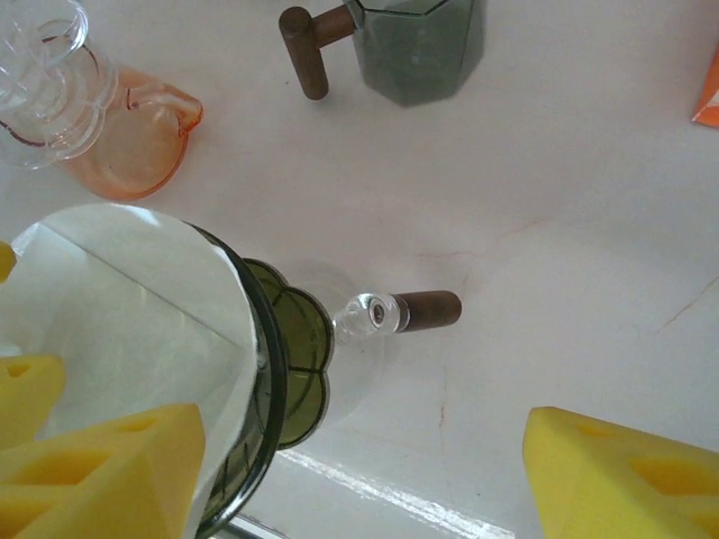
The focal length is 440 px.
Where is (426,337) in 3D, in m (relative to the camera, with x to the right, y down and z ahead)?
(0.047, 0.047, 0.303)

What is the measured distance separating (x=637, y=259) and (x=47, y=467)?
31.7 cm

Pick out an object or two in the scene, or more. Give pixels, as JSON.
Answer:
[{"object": "pale pink glass pitcher", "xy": [144, 135]}]

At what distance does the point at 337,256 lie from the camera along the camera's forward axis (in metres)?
0.322

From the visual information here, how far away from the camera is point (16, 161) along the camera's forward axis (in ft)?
0.889

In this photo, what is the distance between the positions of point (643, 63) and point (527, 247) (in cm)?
14.8

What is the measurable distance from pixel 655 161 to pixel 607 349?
0.421 ft

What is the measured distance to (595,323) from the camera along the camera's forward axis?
0.930 ft

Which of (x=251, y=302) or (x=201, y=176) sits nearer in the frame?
(x=251, y=302)

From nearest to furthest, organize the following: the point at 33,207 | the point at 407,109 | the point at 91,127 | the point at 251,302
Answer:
the point at 251,302
the point at 91,127
the point at 407,109
the point at 33,207

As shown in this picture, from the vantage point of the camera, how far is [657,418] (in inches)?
10.65

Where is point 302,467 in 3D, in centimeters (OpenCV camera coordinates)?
(-3.8, 14.0, 30.9)

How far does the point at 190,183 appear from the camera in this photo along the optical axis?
35.2 centimetres

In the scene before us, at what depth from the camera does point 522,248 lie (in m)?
0.298

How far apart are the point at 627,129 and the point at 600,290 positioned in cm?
11.0

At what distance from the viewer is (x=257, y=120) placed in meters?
0.347

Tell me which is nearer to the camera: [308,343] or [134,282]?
[134,282]

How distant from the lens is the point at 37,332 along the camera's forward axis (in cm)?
14.5
